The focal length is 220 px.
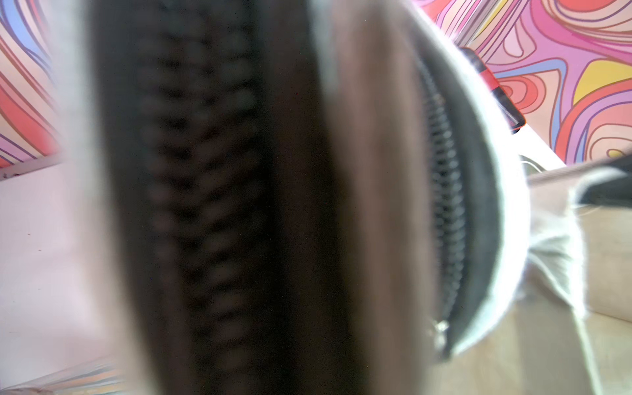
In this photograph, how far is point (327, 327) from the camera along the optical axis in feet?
0.196

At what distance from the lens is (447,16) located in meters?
0.624

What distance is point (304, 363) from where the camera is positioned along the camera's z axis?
0.058 m

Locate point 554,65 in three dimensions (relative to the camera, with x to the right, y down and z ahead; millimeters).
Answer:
(625, -317, 579)

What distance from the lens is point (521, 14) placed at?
60.5cm

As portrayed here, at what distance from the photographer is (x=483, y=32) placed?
695 millimetres

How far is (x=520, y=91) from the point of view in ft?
2.166

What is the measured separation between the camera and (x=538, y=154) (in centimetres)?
56.7

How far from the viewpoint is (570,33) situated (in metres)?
0.536

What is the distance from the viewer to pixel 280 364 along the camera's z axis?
0.185ft

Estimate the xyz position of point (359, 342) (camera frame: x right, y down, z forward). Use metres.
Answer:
(0.012, 0.039, 0.062)
